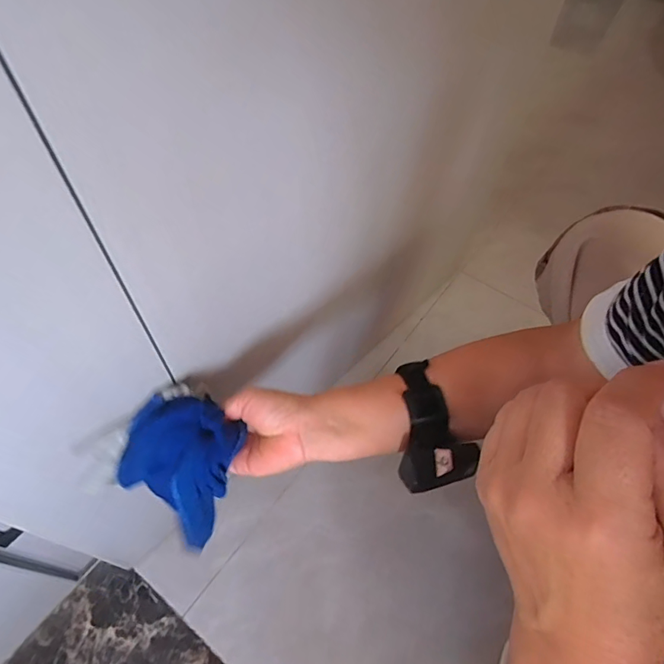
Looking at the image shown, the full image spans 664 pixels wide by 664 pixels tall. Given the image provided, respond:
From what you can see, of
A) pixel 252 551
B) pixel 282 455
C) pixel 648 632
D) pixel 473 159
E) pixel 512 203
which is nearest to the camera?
pixel 648 632

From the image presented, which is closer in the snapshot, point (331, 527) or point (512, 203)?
point (331, 527)

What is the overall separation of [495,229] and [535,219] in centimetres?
19.1

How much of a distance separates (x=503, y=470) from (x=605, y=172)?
4.098 feet

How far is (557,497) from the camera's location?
0.539 ft

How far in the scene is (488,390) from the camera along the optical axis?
0.37 metres

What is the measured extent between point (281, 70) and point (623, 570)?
77.6cm

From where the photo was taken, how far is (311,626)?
0.58 meters

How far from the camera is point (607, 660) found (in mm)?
167

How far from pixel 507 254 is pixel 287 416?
0.72m

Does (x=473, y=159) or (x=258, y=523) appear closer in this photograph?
(x=258, y=523)

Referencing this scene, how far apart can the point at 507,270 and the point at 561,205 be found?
35.1cm

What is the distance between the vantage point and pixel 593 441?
0.16 metres

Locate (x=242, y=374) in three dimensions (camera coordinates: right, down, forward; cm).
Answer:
(-10.2, 4.9, 50.4)

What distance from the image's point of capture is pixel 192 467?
393mm

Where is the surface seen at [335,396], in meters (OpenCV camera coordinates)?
(0.004, 0.060, 0.409)

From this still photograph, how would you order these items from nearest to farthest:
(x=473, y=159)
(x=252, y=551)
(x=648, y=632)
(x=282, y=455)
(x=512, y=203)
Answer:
1. (x=648, y=632)
2. (x=282, y=455)
3. (x=252, y=551)
4. (x=512, y=203)
5. (x=473, y=159)

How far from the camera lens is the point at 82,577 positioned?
59.4 cm

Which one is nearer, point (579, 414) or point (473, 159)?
point (579, 414)

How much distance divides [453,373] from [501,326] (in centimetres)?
54.0

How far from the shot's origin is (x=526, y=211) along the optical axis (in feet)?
3.63

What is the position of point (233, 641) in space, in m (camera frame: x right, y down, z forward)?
(-0.126, 0.398, 0.565)

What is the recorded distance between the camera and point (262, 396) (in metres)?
0.41
